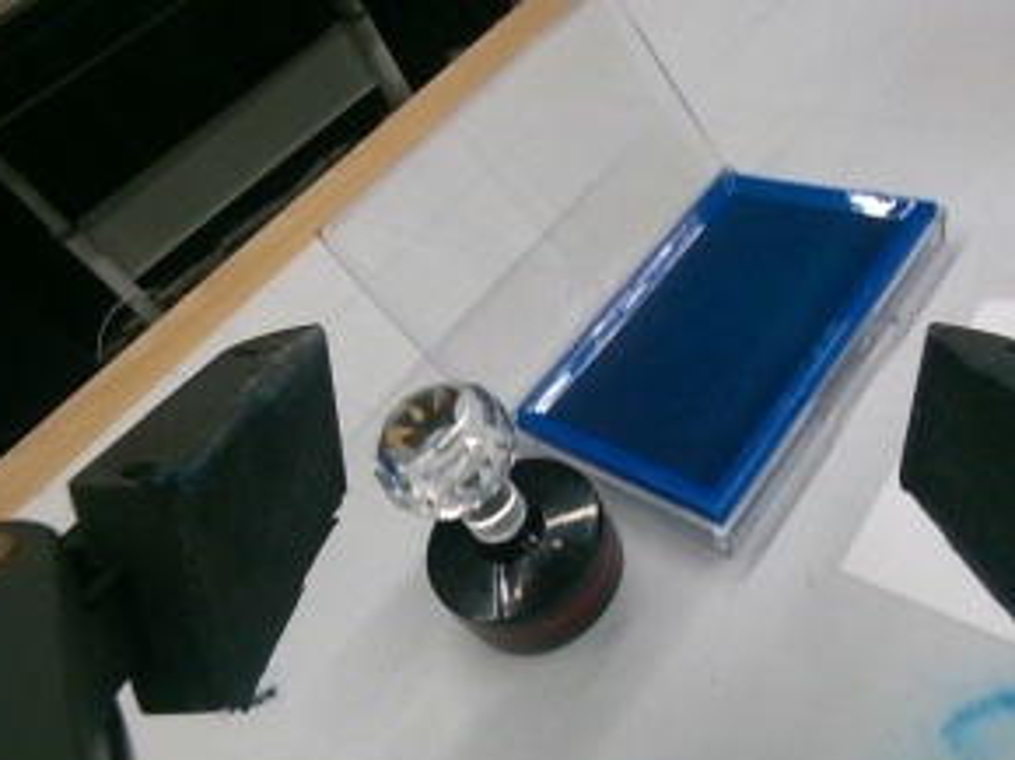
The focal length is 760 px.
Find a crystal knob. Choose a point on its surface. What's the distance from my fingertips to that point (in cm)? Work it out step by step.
Where the fingertips would meet: at (618, 388), depth ≈ 10.8 cm
Crystal knob: at (446, 436), depth ≈ 16.7 cm
Ahead = object depth − fingertip depth = 16.7 − 10.8 = 5.9 cm
Right of the fingertips ≈ -3.5 cm
Down from the fingertips ≈ 0.8 cm
Total distance = √(ahead² + right² + down²) = √(5.9² + (-3.5)² + 0.8²) = 6.9 cm
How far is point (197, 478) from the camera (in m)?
0.07
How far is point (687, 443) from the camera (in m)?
0.22
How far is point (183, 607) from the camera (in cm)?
7.0
